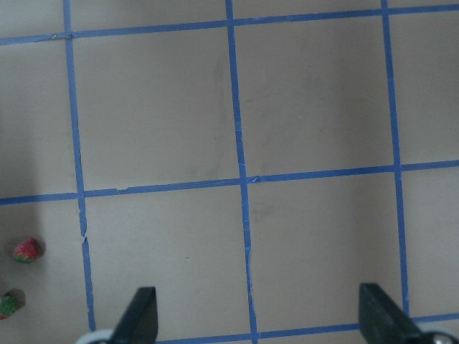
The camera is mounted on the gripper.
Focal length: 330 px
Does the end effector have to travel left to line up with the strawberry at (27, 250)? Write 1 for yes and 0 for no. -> 1
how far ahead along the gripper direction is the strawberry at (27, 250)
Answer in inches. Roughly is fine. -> About 12 inches, forward only.
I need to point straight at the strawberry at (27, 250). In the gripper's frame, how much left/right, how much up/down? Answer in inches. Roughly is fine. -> Shift 12 inches to the left and 3 inches down.
